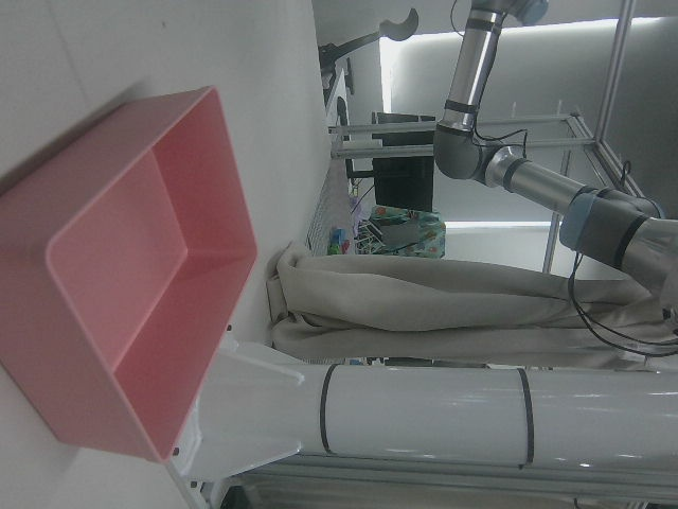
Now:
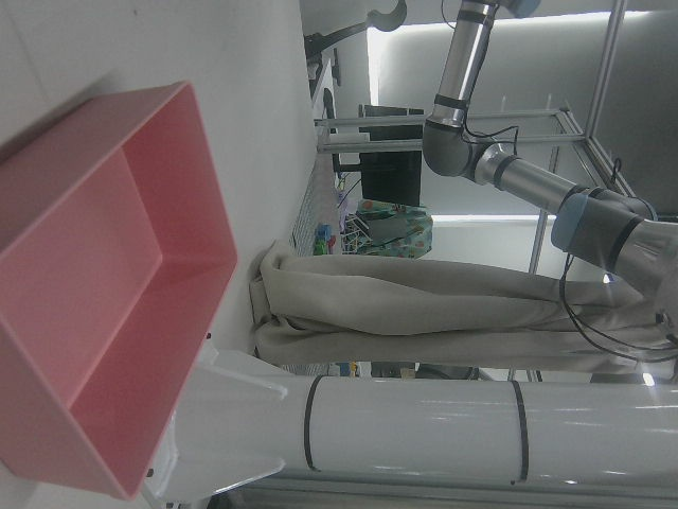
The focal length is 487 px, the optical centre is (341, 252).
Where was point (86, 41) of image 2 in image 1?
[121, 50]
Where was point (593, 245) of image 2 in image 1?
[601, 243]
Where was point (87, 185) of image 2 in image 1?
[122, 181]
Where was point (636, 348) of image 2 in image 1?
[644, 343]
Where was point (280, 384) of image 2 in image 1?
[297, 371]
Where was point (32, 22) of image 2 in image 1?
[75, 32]
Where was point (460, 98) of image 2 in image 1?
[469, 103]
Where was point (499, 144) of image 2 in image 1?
[508, 147]
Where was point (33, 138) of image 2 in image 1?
[76, 137]
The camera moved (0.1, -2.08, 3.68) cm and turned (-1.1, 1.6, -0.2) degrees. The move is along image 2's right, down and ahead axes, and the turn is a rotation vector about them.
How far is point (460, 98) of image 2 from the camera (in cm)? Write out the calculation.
In image 1: (469, 103)
Lens distortion: small
Corrected for the turn = (469, 103) rotated by (1.1, -1.6, 0.2) degrees = (456, 94)
Parallax in x = 456 - 460 = -4 px, too small to triangulate
Depth ≈ 113.7 cm
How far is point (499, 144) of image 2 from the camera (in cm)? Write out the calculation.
In image 1: (508, 147)
Lens distortion: small
Corrected for the turn = (508, 147) rotated by (1.1, -1.6, 0.2) degrees = (494, 139)
Parallax in x = 494 - 499 = -5 px, too small to triangulate
Depth ≈ 124.6 cm
